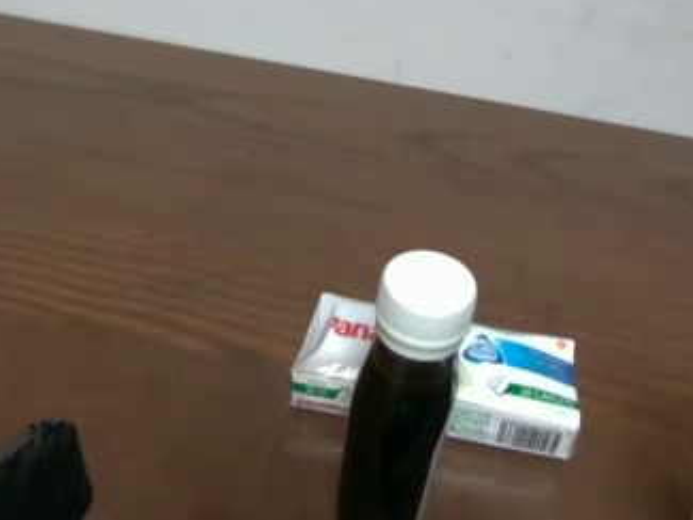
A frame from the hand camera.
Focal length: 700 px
The width across the white cap near <427, 288> works out to 3cm.
The range from the camera to the Panadol box near <517, 408> is 28cm.
